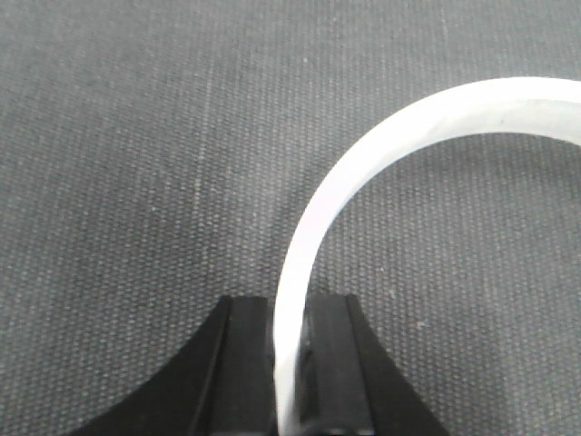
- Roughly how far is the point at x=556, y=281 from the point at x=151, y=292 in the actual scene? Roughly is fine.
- 0.13 m
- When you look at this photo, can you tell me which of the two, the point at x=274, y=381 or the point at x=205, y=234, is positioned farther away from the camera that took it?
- the point at x=205, y=234
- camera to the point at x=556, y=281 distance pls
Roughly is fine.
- 0.15 m
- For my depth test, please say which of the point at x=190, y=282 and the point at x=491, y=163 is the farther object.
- the point at x=491, y=163
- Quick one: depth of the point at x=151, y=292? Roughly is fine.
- 0.14 m
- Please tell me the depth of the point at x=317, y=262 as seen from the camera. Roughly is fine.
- 0.14 m
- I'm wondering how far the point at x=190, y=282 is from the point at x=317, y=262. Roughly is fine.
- 0.04 m
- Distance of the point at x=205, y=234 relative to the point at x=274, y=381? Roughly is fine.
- 0.06 m
